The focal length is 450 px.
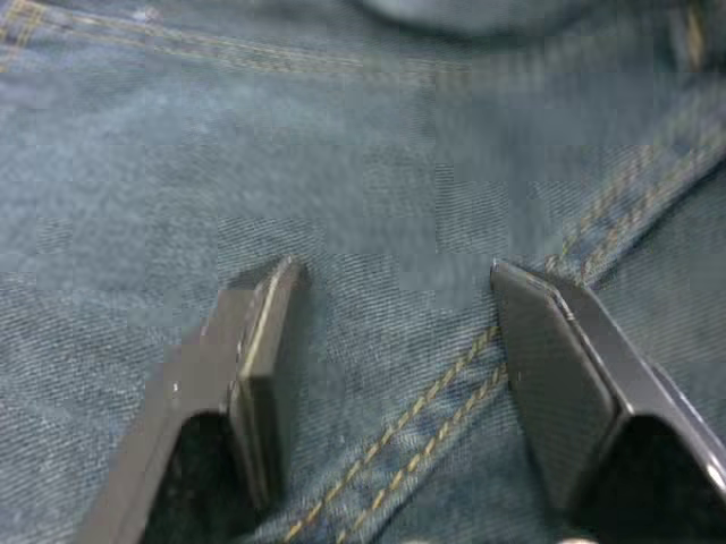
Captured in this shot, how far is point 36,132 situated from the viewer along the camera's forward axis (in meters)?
0.123

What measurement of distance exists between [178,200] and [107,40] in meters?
0.068

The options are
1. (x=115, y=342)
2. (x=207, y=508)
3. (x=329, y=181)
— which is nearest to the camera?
(x=207, y=508)

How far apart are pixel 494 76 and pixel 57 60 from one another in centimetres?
13.2

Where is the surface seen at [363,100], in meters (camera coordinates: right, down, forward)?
(0.001, -0.049, 0.127)

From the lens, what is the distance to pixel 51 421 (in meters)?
0.083

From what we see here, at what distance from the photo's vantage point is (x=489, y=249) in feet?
0.333

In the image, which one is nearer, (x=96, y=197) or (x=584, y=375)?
(x=584, y=375)

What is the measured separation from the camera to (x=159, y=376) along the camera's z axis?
59 mm

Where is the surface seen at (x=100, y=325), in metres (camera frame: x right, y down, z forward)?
(-0.054, 0.011, 0.092)

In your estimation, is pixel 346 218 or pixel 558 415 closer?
pixel 558 415

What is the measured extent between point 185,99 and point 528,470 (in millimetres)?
128

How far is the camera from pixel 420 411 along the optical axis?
8.5 centimetres

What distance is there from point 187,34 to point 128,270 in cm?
8.4

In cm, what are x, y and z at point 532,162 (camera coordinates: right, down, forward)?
(4.4, -2.8, 11.5)

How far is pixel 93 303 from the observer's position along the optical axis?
3.70 inches

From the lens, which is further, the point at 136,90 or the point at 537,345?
the point at 136,90

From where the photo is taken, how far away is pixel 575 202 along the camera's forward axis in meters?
0.108

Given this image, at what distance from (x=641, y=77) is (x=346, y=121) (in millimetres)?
80

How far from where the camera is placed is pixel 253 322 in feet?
0.220

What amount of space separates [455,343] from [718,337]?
53mm

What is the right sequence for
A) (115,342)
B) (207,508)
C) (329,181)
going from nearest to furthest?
(207,508) < (115,342) < (329,181)

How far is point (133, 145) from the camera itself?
0.392 feet
